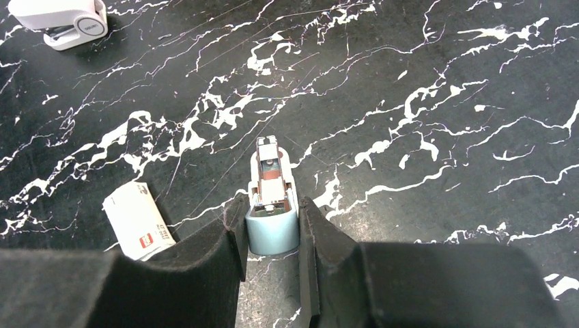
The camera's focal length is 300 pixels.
To grab the red label, do I steer left or right?
A. left
B. right

A

hmm, the stapler at column 71, row 20... left of my hand or right?
A. left
B. right

A

Distance from the jaw tips to the red label along the approach axis (m)?

0.010 m

How far must the end effector move forward until its tips are level with the stapler at column 71, row 20?
A. 0.359 m
B. 0.185 m

B

